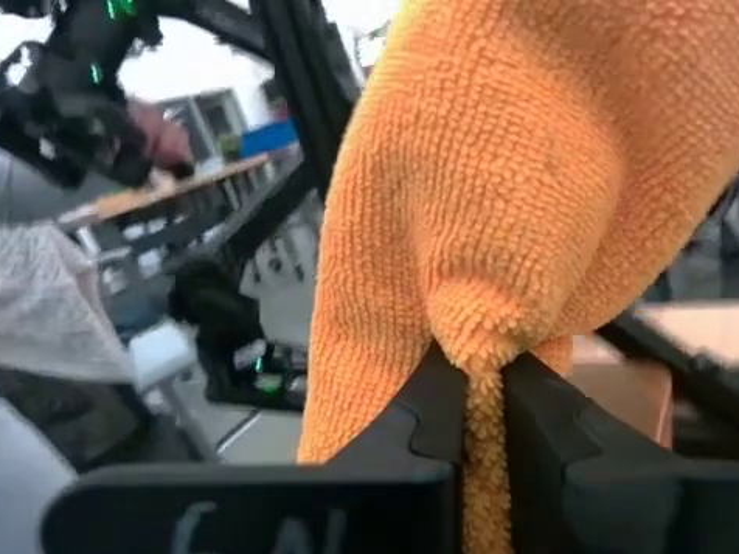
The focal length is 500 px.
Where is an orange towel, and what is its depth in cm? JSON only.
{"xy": [562, 121], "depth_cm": 9.0}
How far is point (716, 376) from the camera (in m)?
0.282
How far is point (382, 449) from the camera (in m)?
0.063
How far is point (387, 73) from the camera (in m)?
0.093
